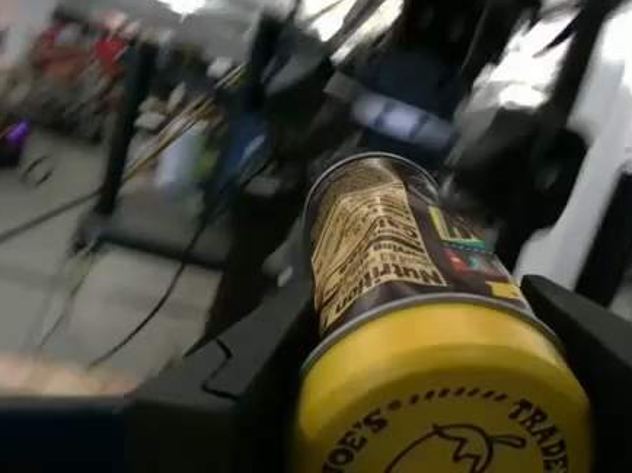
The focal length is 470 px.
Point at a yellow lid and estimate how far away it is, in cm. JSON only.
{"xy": [441, 393], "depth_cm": 6.2}
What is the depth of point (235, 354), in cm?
6.9
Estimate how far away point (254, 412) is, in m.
0.066
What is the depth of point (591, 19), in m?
0.616
